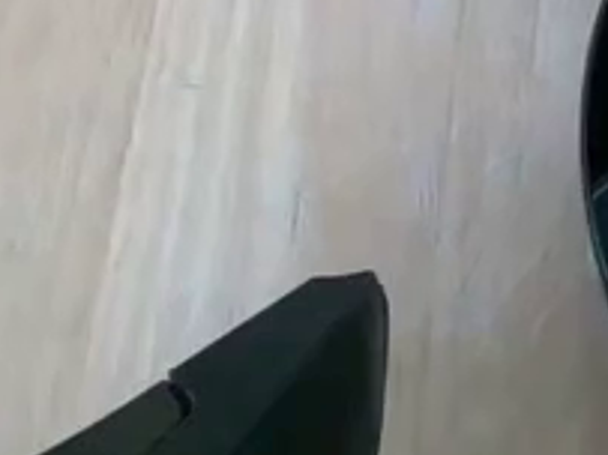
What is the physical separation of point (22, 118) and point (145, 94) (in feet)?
0.059

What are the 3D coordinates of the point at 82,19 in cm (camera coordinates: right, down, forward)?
(-3.3, -3.2, 15.3)

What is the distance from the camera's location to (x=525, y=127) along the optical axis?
14.0 cm

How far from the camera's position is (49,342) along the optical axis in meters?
0.144

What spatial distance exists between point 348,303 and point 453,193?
51 mm

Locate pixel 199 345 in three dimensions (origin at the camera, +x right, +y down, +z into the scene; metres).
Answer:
(-0.014, 0.016, 0.141)

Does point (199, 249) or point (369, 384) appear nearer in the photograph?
point (369, 384)

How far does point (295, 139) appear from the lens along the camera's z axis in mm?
144

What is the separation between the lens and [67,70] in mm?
151

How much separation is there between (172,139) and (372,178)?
0.098ft

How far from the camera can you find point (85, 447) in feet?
0.232

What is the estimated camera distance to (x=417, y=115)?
5.60 inches

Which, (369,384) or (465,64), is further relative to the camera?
(465,64)

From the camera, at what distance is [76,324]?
0.144 meters

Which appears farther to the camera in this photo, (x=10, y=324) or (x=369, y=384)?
(x=10, y=324)

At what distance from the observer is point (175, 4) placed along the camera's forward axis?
151 mm

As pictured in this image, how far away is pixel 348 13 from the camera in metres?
0.147

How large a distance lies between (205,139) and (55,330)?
0.033 m

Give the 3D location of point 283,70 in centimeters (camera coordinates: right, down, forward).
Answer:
(-0.3, -2.4, 14.7)
